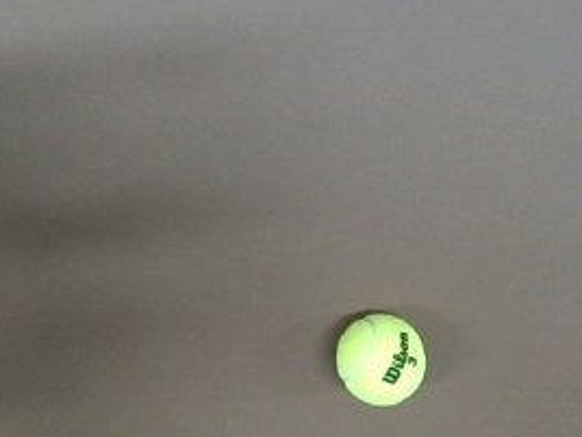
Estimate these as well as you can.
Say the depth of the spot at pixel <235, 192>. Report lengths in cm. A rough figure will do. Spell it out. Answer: Sixty-five centimetres
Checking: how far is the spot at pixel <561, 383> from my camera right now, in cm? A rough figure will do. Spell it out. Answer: Seventy-one centimetres
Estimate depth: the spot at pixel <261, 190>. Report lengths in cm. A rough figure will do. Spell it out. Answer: Sixty-five centimetres
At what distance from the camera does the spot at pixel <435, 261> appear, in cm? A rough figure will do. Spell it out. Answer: Sixty-seven centimetres
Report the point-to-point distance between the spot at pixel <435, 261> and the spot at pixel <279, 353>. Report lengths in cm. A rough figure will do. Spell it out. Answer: Fifteen centimetres
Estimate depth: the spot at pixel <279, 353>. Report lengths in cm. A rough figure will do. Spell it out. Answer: Seventy centimetres
